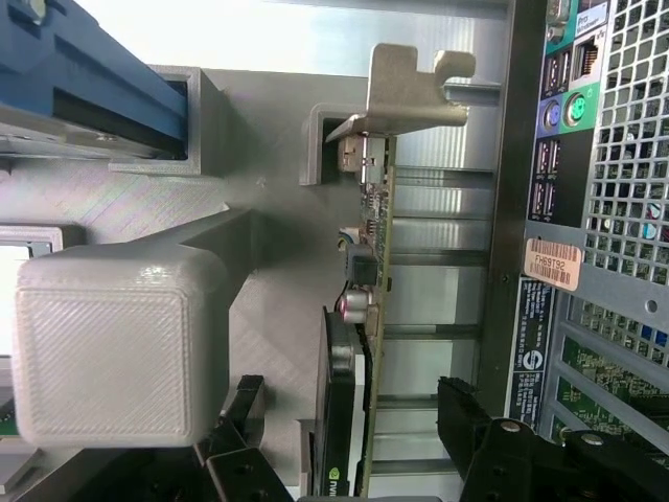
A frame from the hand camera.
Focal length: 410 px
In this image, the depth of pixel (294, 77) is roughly 18.6 centimeters.
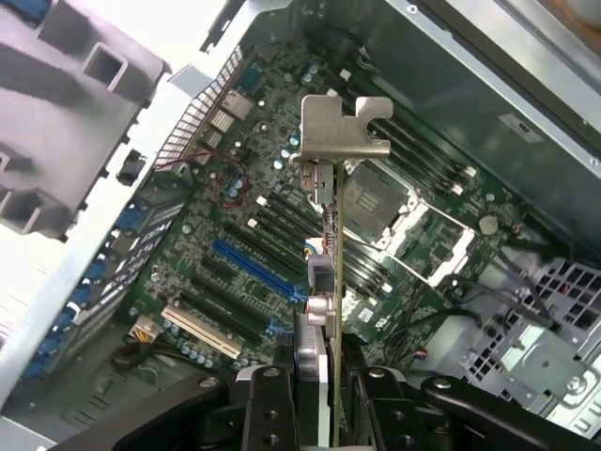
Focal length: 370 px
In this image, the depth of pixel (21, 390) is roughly 24.2 centimeters.
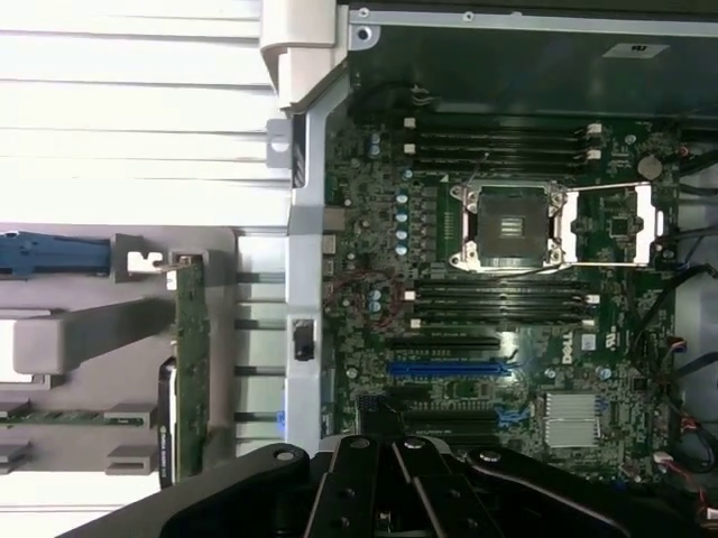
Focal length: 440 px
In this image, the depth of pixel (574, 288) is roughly 36.0 centimeters.
